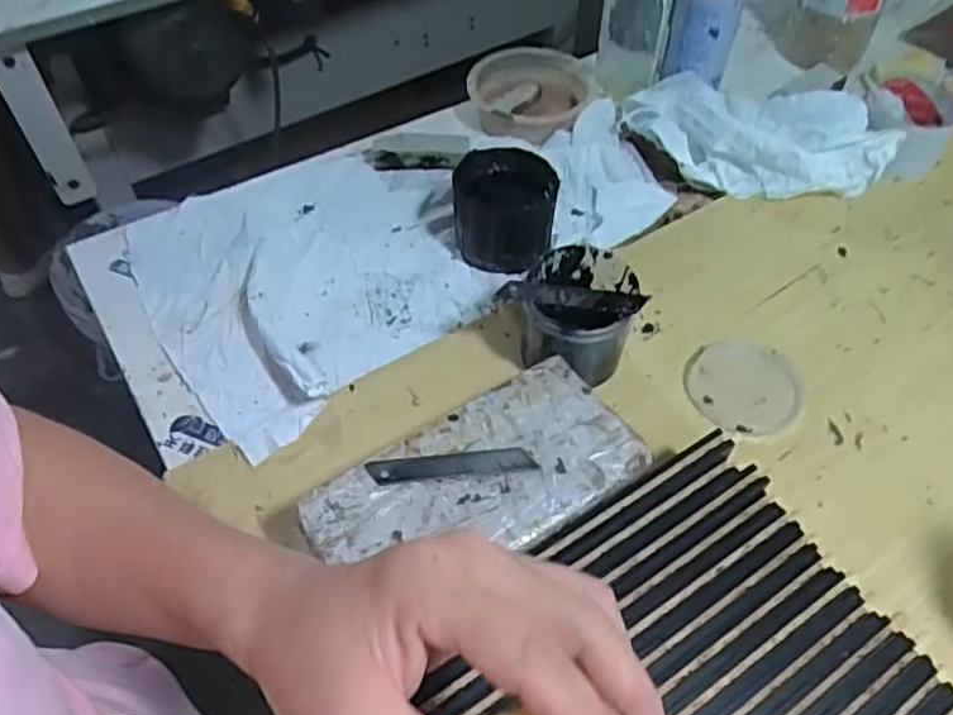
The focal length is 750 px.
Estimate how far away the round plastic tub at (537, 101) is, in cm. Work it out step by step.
Edge pixels: (467, 94), (593, 94)
Real size ~ 13.3 cm
Size in pixels = 593 - 467 = 126 px
Depth = focal length * real size / size in pixels = 750 * 13.3 / 126 = 79.2 cm
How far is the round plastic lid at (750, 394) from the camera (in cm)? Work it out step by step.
Edge pixels: (684, 387), (802, 387)
Real size ~ 8.9 cm
Size in pixels = 802 - 684 = 118 px
Depth = focal length * real size / size in pixels = 750 * 8.9 / 118 = 56.6 cm
